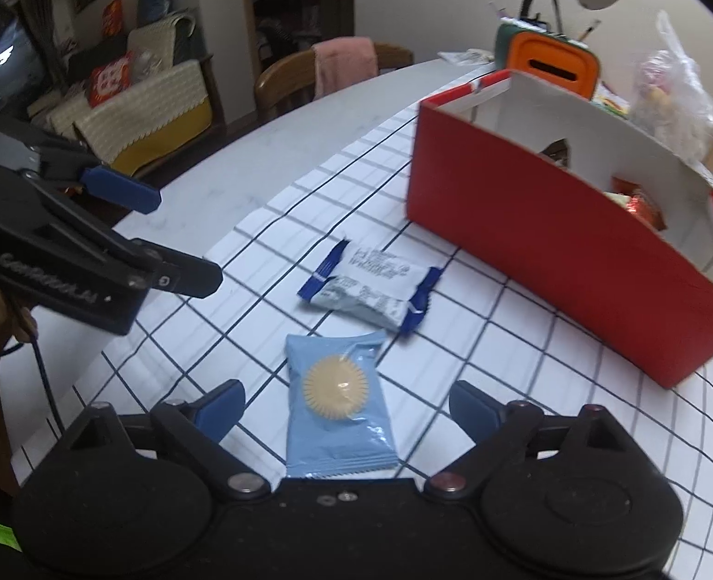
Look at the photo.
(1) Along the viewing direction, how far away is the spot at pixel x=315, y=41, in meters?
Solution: 2.485
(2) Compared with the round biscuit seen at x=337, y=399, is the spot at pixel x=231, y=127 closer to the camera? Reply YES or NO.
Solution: NO.
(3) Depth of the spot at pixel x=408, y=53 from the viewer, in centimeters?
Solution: 69.5
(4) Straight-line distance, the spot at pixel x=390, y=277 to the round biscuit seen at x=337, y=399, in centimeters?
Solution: 9.2
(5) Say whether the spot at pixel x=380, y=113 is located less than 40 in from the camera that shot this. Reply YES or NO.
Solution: YES.
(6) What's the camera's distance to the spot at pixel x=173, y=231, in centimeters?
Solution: 28.5
